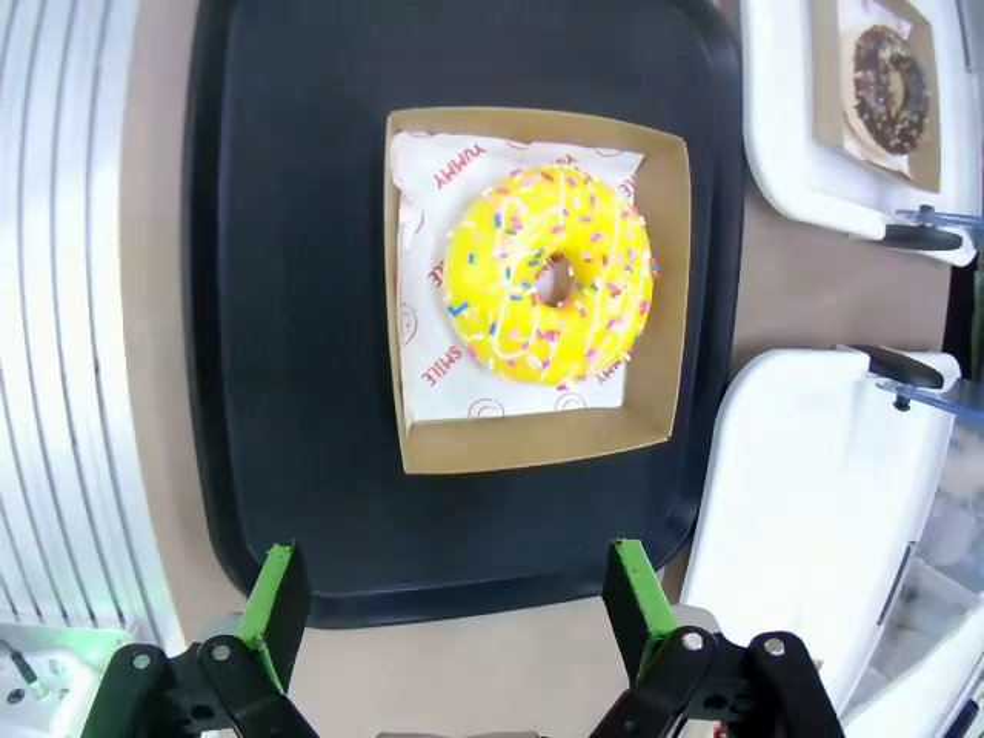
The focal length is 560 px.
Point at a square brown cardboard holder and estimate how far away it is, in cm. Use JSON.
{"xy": [442, 446], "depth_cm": 24.2}
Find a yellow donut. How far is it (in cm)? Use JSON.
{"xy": [548, 214], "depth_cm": 20.3}
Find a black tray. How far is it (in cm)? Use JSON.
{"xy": [299, 80], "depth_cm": 20.2}
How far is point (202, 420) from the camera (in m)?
0.214
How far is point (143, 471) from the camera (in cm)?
22.3
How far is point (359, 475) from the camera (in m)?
0.255
